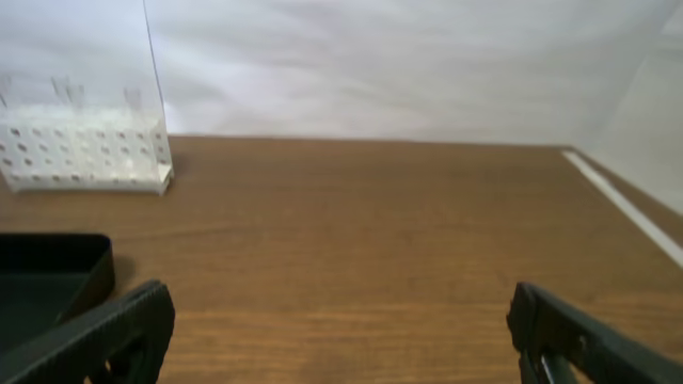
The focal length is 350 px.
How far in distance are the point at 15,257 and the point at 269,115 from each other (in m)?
0.385

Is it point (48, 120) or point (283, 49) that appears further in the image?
point (283, 49)

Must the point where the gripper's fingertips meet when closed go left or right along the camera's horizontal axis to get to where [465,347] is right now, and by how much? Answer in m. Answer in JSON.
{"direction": "right", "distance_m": 0.102}

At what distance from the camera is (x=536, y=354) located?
0.081 metres

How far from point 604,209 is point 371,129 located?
0.377 m

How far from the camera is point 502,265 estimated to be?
0.379 metres

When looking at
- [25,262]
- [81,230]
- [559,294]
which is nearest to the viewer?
[25,262]

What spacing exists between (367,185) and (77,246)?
1.113ft

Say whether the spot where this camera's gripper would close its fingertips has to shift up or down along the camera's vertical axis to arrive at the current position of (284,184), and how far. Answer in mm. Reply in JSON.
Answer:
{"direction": "up", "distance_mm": 45}

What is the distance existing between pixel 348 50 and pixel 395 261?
355 mm

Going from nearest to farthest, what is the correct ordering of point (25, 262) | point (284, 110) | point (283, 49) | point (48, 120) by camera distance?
point (25, 262)
point (48, 120)
point (283, 49)
point (284, 110)

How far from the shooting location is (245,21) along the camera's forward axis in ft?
1.690

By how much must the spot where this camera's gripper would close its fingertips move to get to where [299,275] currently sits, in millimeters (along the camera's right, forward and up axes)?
(-42, 244, -50)

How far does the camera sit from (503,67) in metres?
0.596

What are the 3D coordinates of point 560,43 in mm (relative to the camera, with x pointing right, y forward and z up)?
(369, 583, 258)

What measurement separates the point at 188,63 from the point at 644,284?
2.160 ft

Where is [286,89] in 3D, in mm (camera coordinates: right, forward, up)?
(-92, 575, 176)

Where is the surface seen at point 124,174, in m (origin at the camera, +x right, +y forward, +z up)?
(-0.271, 0.431, 0.027)

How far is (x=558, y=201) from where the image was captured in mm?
505

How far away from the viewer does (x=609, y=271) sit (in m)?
0.383

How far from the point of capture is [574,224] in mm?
457

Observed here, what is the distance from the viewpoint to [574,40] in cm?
58.3

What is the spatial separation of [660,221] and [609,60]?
306mm

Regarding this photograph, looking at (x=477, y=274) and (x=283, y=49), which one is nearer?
(x=477, y=274)

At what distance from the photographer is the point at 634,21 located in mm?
578

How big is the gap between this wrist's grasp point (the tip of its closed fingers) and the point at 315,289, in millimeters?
240

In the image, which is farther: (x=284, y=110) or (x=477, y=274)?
(x=284, y=110)
